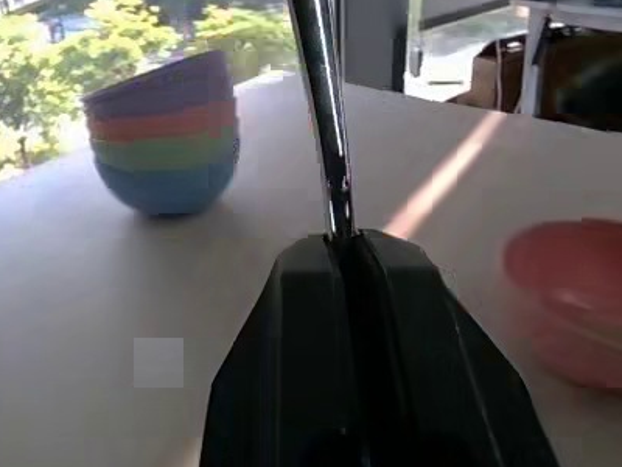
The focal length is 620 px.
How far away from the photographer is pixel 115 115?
17.67 inches

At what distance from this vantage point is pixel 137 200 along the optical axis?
18.90 inches

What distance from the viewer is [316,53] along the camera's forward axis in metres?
0.086

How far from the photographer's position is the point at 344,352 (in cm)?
6.6

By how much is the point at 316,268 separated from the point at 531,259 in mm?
333

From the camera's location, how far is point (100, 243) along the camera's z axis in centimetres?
44.0

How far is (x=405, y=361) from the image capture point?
0.066 m

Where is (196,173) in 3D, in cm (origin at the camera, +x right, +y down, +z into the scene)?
(-9.1, -4.9, 48.5)

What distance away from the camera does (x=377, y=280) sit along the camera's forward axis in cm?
7.6

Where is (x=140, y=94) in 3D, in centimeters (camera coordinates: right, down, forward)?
(-12.6, -10.3, 44.2)

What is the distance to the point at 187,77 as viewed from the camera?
45.1 centimetres

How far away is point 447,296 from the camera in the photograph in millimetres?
75

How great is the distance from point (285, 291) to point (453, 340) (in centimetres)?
2.0

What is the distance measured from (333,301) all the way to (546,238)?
349 millimetres

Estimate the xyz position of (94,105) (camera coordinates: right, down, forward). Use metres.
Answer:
(-0.164, -0.098, 0.451)
